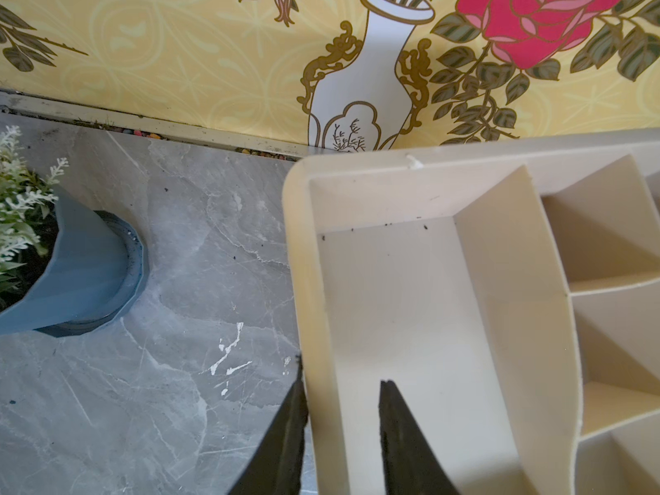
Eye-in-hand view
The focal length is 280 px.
<question>Report the depth value at the potted plant at x=27, y=265. In centimeters, please. Number only.</question>
<answer>21</answer>
<question>The point at x=271, y=147 closer than 20 cm to the lens? Yes or no?</question>
<answer>No</answer>
<question>How far does the camera sit from the point at x=37, y=432? In centimeters, please. Number only.</question>
<answer>30</answer>
<question>Please determine whether the point at x=159, y=266 is closer to the camera than the point at x=283, y=57. Yes or no?</question>
<answer>No</answer>
<question>What distance is the point at x=537, y=103 from the camera at? In centimeters, please. Number only.</question>
<answer>30</answer>
<question>I'd like the distance from the camera to the point at x=197, y=427. In centimeters, please. Number only.</question>
<answer>31</answer>
<question>Where along the depth axis is the point at x=36, y=411, counting from the camera? In centimeters, please. Number only.</question>
<answer>30</answer>
<question>distance the point at x=159, y=266 and the potted plant at x=27, y=265
In centimeters, please. Number only.</question>
<answer>14</answer>
